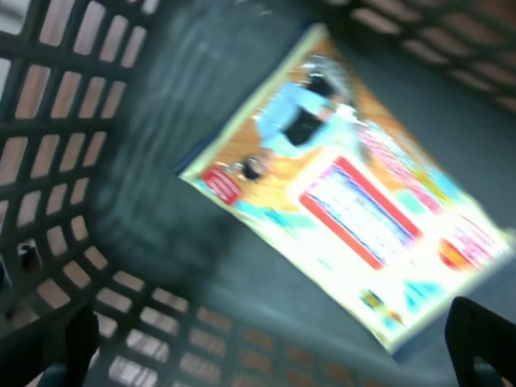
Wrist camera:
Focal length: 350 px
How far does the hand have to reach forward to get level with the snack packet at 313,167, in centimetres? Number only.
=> 15.5
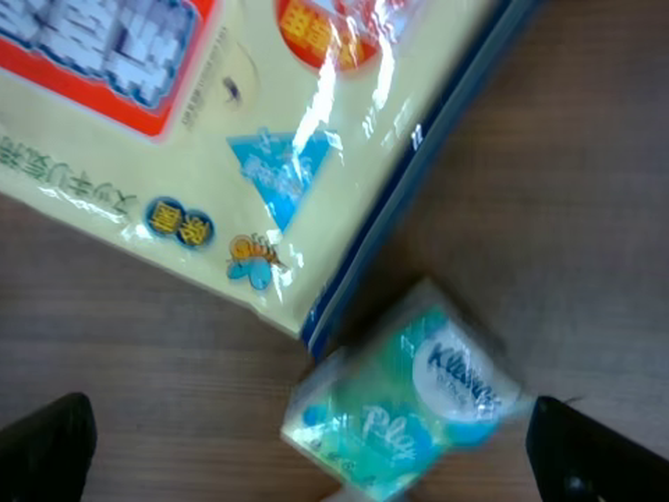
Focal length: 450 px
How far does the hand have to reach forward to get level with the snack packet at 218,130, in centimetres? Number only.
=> 5.5
